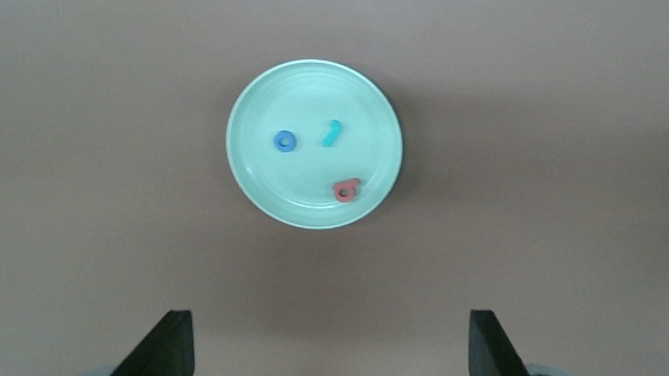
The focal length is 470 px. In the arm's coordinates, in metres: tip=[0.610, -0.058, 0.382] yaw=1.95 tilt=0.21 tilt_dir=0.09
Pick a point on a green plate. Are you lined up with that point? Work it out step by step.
Green plate: at (274, 186)
Going straight down, the gripper lands at: (372, 103)
Gap right in the image ≈ -0.117 m
Gap up in the image ≈ -0.100 m
Image right, in the arm's axes = (cos(yaw), sin(yaw)) = (cos(1.95), sin(1.95)) = (-0.370, 0.929)
Image up, in the arm's axes = (-sin(yaw), cos(yaw)) = (-0.929, -0.370)
Move = gap right × image right + gap up × image up = -0.117 × (-0.370, 0.929) + (-0.100) × (-0.929, -0.370) = (0.136, -0.072) m
Goal = tip + move = (0.610, -0.058) + (0.136, -0.072) = (0.746, -0.130) m
Distance to move = √(0.136² + (-0.072)²) = 0.154 m
Lined up (within 0.02 m)? 0.154 ≥ 0.02, so no
